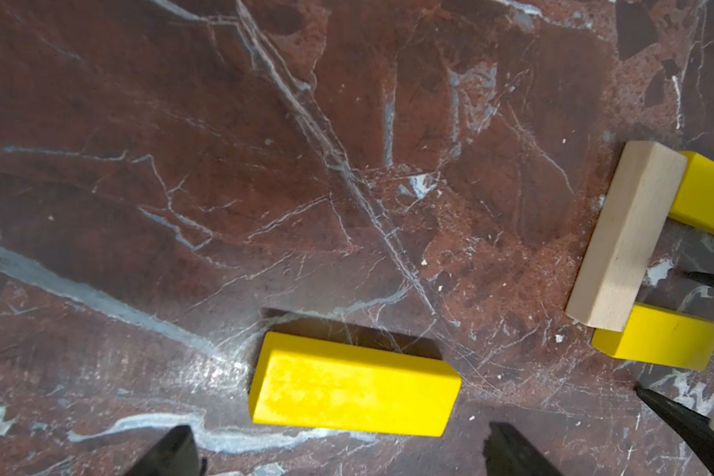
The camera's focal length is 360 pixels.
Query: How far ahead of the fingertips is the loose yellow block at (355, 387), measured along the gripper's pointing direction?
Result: About 4.2 cm.
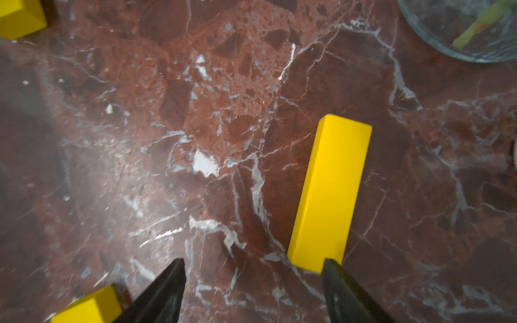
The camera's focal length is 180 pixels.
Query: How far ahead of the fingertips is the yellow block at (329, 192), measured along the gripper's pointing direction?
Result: About 3.0 cm.
